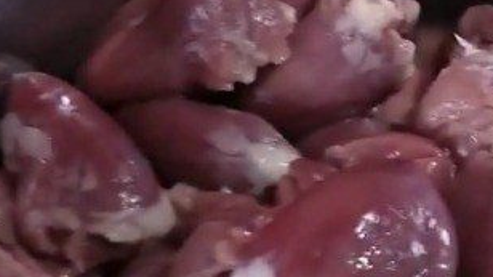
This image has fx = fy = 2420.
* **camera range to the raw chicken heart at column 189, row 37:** 16.8in.
